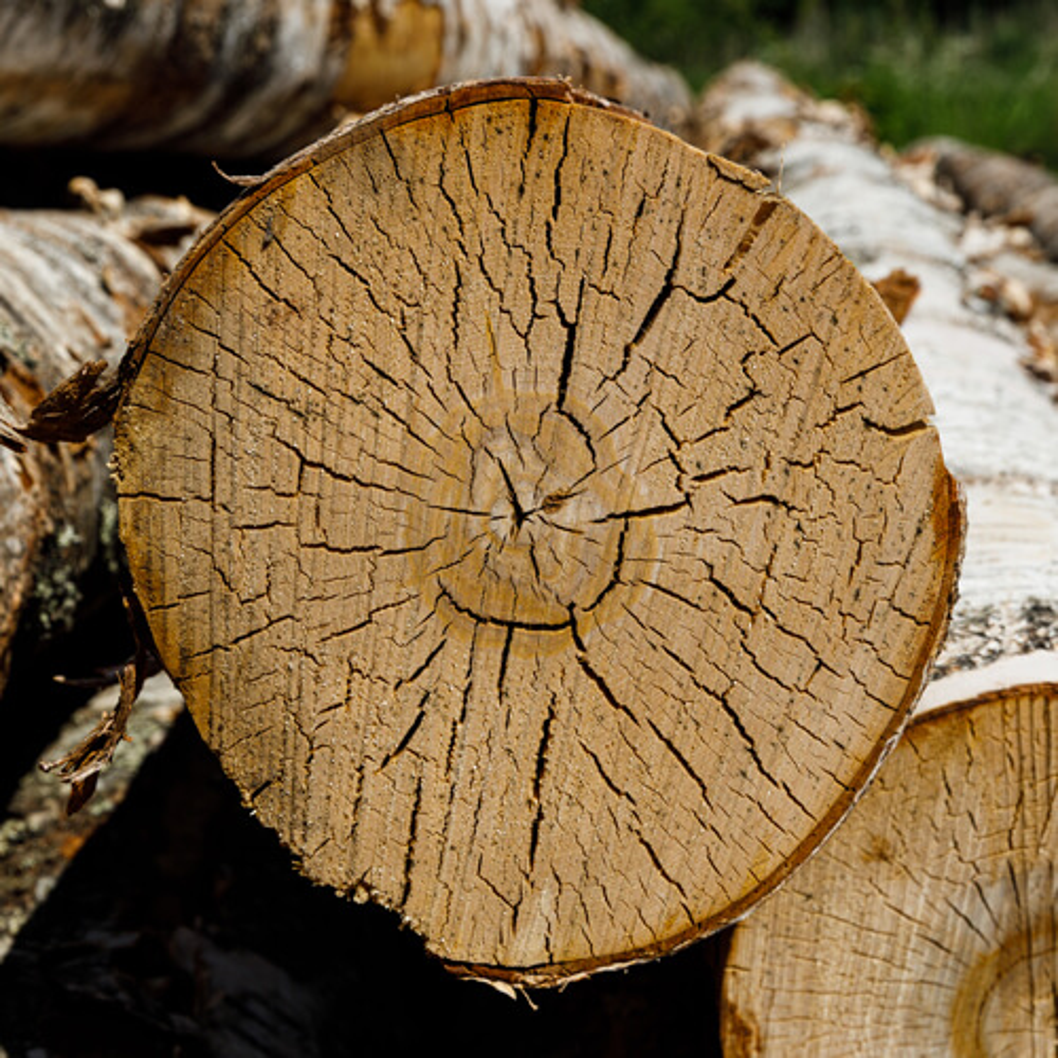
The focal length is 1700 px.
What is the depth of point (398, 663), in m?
0.497
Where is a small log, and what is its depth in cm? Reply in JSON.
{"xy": [536, 525], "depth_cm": 48.5}
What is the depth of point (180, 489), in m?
0.485
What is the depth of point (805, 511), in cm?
48.8
